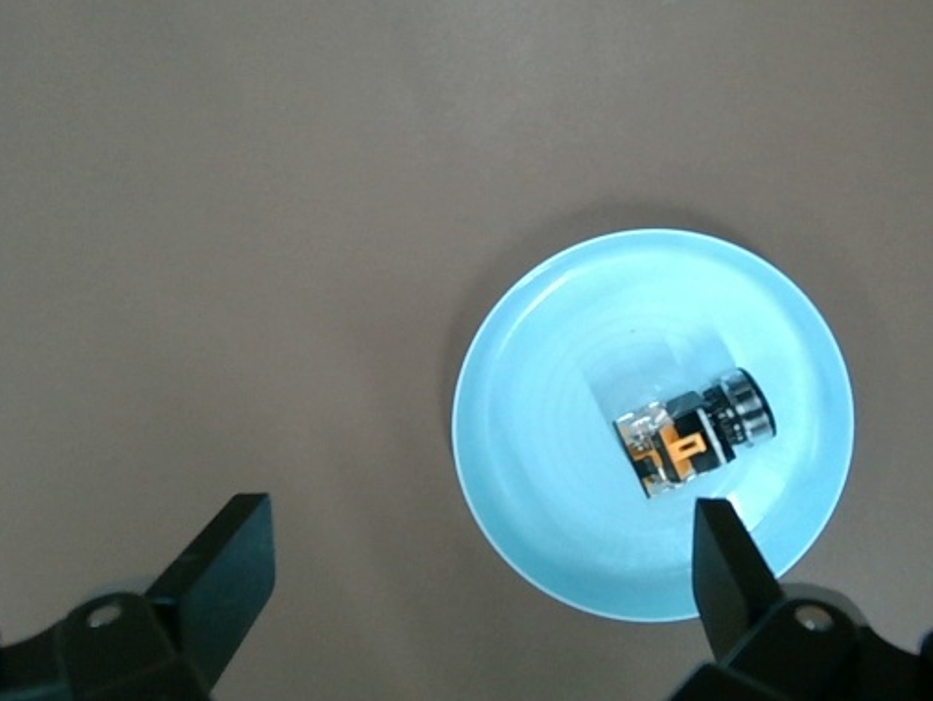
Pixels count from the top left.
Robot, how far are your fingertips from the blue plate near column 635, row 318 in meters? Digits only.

0.192

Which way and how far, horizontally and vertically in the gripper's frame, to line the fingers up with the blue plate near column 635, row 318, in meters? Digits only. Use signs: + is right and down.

(0.061, -0.022)

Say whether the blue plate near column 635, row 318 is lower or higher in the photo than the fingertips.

higher

